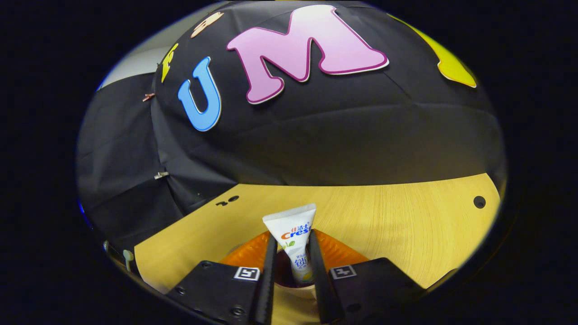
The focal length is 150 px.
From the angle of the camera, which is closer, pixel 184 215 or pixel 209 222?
pixel 209 222

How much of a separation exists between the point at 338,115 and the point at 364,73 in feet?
0.407

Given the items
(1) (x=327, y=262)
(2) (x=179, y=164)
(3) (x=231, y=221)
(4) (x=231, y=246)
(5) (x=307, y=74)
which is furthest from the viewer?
(2) (x=179, y=164)

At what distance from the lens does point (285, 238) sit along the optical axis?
110mm

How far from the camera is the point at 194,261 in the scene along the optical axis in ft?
0.754

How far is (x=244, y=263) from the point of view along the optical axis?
0.244 feet

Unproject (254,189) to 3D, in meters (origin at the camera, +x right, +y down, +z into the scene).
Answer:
(-0.158, 0.115, 0.630)

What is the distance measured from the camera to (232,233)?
1.115 feet

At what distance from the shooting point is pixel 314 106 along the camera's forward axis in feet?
0.972

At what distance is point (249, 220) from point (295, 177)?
215 mm

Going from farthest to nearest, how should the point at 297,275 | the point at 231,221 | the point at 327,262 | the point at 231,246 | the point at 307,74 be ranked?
the point at 231,221
the point at 231,246
the point at 307,74
the point at 297,275
the point at 327,262

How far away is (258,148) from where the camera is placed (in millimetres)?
466

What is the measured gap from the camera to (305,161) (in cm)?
41.2

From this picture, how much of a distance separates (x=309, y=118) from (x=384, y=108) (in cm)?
17.2

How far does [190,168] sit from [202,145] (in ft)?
0.922

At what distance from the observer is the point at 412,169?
0.257 meters

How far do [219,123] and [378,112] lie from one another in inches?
19.57

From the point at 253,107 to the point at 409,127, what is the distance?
394 millimetres

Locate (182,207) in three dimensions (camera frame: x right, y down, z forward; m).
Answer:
(-0.756, 0.323, 0.786)

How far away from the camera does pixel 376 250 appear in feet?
0.533

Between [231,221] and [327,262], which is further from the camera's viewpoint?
[231,221]

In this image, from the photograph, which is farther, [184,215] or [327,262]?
[184,215]

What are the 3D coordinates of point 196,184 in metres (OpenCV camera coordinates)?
(-0.593, 0.126, 0.792)
